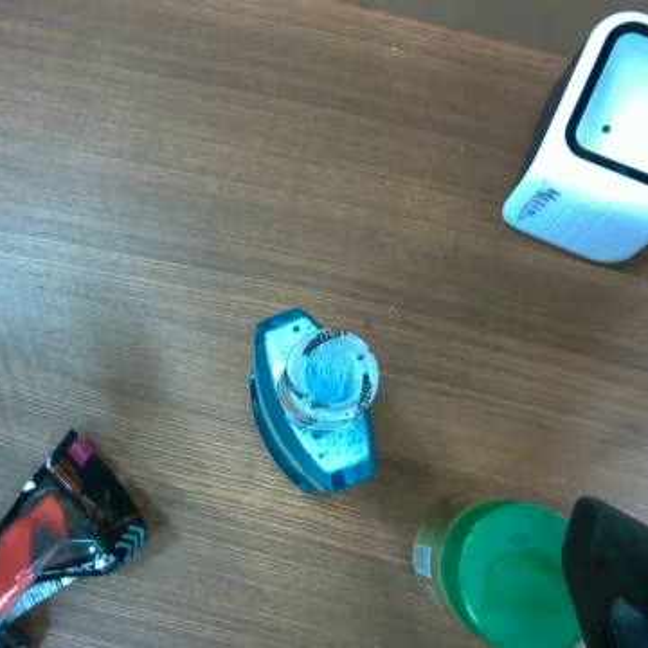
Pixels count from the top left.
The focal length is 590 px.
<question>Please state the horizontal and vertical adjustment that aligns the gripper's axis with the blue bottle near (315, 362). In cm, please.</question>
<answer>1.4 to the right and 2.3 down</answer>
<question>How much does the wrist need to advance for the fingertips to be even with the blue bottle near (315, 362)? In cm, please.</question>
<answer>9.5</answer>
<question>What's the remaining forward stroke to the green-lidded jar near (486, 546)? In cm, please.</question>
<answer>12.2</answer>
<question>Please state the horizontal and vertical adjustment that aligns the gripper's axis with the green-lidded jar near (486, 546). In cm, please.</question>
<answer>9.7 to the right and 13.4 down</answer>
